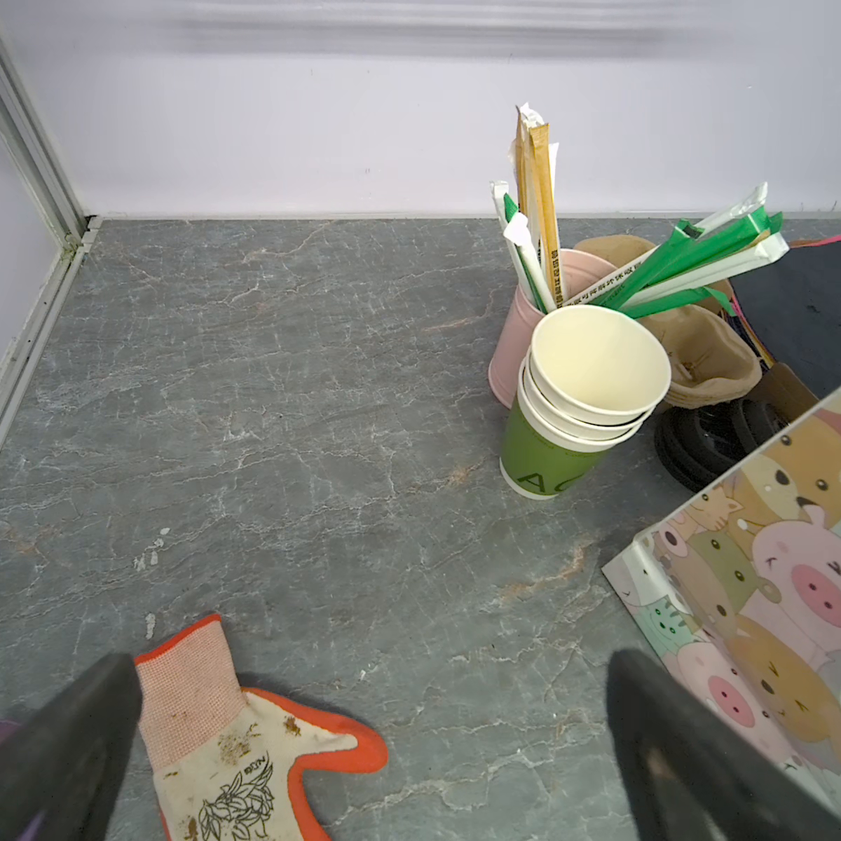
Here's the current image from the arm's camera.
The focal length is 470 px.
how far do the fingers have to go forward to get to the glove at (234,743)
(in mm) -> 114
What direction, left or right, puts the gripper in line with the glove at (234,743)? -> left
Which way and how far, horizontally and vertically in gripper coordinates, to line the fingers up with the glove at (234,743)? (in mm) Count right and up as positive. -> [-78, -216]
